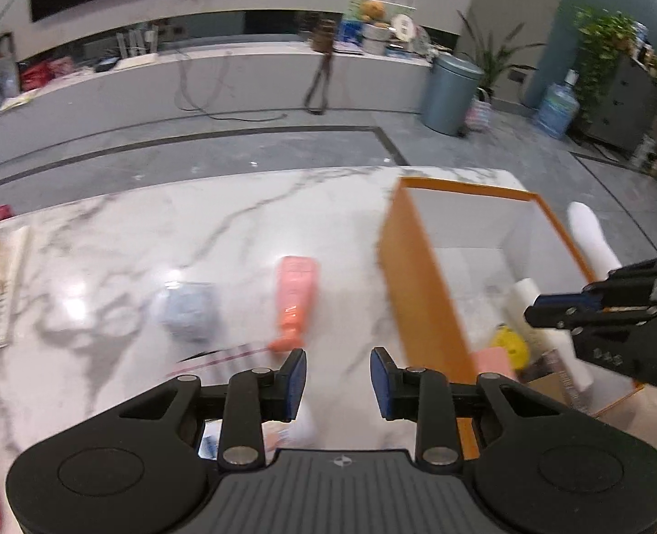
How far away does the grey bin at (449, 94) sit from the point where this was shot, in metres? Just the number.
1.448
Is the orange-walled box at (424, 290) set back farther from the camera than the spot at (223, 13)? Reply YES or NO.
NO
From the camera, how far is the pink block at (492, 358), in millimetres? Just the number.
298
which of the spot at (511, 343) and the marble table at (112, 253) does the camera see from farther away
marble table at (112, 253)
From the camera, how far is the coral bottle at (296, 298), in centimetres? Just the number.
33.8
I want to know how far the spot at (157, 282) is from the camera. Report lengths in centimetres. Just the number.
37.0
